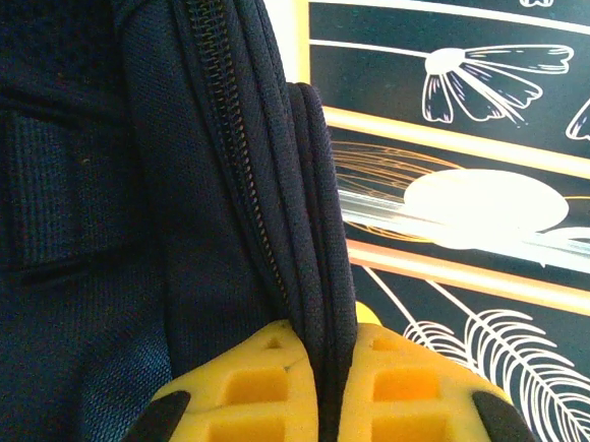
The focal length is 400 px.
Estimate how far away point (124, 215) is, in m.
0.106
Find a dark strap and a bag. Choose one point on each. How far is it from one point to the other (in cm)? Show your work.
Dark strap: at (66, 192), depth ≈ 9.3 cm
Bag: at (166, 218), depth ≈ 10.4 cm
Offset in the image plane ≈ 2.1 cm
Depth offset = 10.4 - 9.3 = 1.1 cm
Total distance = √(offset in the image plane² + depth offset²) = √(2.1² + 1.1²) = 2.4 cm
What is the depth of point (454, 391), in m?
0.065
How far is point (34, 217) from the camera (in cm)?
8.8
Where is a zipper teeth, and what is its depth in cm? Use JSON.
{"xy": [207, 9], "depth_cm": 8.3}
